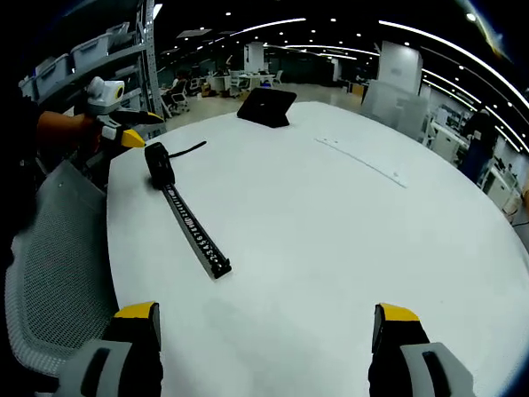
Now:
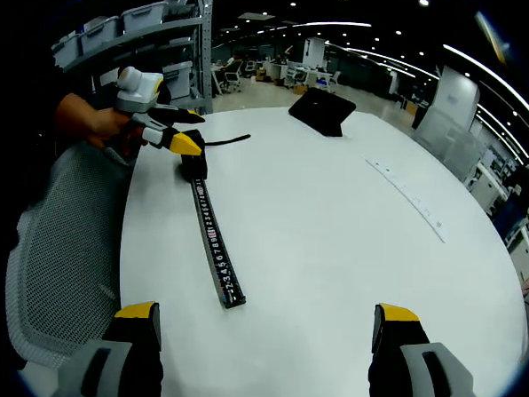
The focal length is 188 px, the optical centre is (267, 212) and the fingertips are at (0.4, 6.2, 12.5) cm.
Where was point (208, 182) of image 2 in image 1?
[177, 185]
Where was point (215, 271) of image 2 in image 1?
[204, 259]
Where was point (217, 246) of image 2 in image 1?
[201, 238]
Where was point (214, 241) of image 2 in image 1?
[197, 234]
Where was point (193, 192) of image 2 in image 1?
[165, 196]
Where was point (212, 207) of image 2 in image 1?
[185, 203]
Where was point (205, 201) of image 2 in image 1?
[178, 200]
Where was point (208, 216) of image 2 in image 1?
[185, 213]
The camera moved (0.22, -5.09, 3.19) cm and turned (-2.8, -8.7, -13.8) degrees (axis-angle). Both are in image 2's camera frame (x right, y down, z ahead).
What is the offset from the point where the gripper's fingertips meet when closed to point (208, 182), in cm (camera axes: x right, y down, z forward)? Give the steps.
Match in image 1: (177, 185)
Lens distortion: too large to triangulate
Estimated depth ≈ 33.2 cm
Right of the camera ≈ -11.0 cm
Down from the camera ≈ -5.5 cm
Offset = (right, down, depth) - fingertips = (-11.0, -5.5, 33.2) - (0.4, 6.2, 12.5) = (-11.4, -11.7, 20.7) cm
Is that point where the fingertips would close? no
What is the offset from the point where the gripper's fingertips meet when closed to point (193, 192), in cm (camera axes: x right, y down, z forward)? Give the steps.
Match in image 1: (165, 196)
Lens distortion: too large to triangulate
Estimated depth ≈ 31.3 cm
Right of the camera ≈ -13.2 cm
Down from the camera ≈ -3.6 cm
Offset = (right, down, depth) - fingertips = (-13.2, -3.6, 31.3) - (0.4, 6.2, 12.5) = (-13.6, -9.8, 18.8) cm
Is that point where the fingertips would close? no
